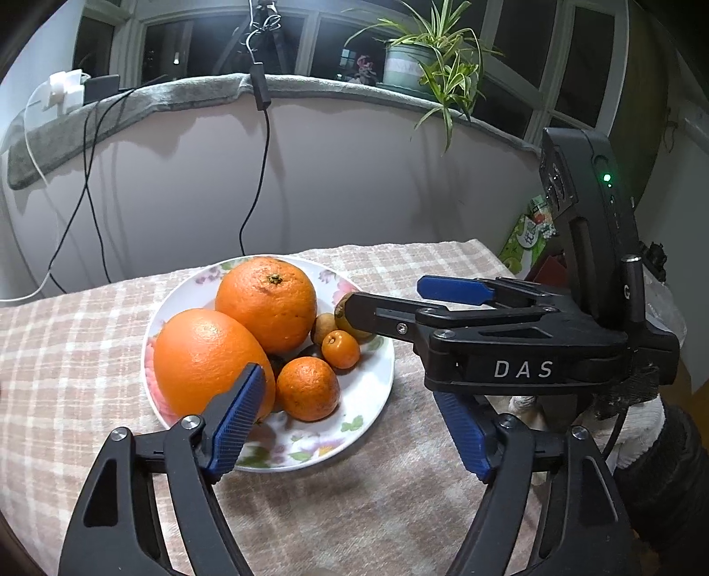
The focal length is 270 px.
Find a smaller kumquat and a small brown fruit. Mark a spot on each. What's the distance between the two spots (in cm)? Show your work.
Smaller kumquat: at (340, 349), depth ≈ 17.4 cm
Small brown fruit: at (322, 328), depth ≈ 19.1 cm
Gap in the image plane ≈ 1.7 cm
Depth gap = 19.1 - 17.4 = 1.7 cm
Distance = √(gap in the image plane² + depth gap²) = √(1.7² + 1.7²) = 2.4 cm
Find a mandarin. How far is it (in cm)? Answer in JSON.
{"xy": [308, 388], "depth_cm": 14.3}
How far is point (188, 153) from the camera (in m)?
0.290
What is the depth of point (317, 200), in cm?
43.2
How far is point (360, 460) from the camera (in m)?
0.156
